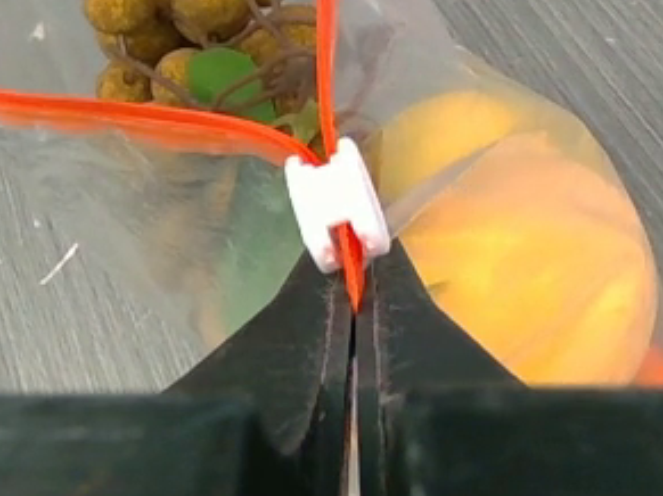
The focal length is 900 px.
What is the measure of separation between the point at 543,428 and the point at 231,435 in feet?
0.046

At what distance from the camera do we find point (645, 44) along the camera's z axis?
397 mm

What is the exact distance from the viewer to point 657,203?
1.210 ft

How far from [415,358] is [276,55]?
0.517 ft

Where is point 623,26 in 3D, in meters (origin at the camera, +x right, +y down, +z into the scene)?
(0.136, -0.103, 0.403)

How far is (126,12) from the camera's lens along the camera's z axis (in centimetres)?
25.6

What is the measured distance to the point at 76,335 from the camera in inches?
15.61

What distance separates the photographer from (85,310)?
0.400 metres

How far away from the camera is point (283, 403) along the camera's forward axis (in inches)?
3.16

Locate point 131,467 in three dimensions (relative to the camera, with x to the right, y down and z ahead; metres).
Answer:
(-0.007, 0.008, 0.035)

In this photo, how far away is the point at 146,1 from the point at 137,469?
242 millimetres

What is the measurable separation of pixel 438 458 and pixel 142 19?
0.796 ft

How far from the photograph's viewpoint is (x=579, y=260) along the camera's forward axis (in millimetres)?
220

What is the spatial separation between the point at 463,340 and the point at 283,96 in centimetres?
14.7

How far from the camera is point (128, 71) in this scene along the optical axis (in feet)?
0.845

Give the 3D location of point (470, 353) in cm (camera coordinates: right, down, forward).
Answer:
(1.4, 1.1, 9.2)

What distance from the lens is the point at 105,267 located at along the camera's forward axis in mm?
405
